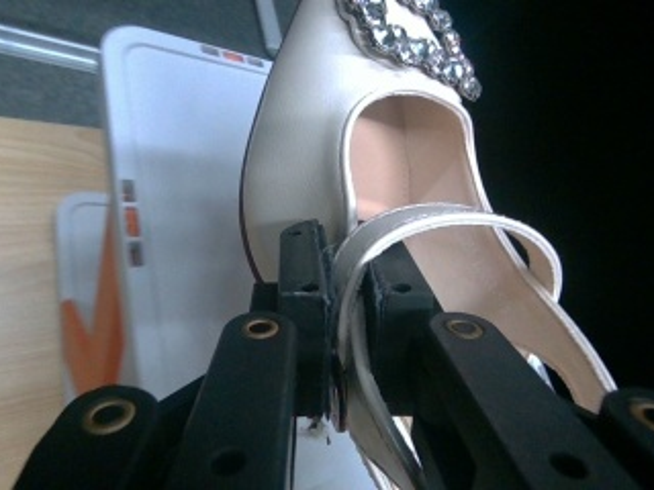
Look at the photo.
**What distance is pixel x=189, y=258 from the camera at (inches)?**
6.8

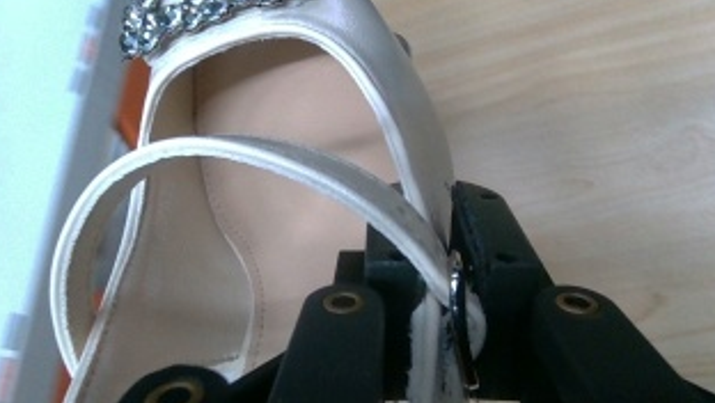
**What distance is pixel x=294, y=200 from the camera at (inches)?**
6.4

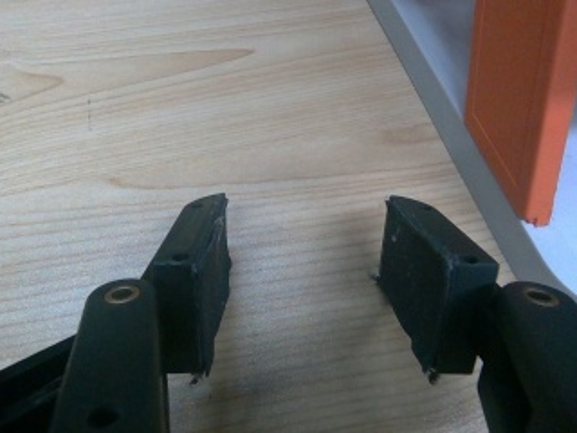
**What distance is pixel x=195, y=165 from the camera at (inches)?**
5.0

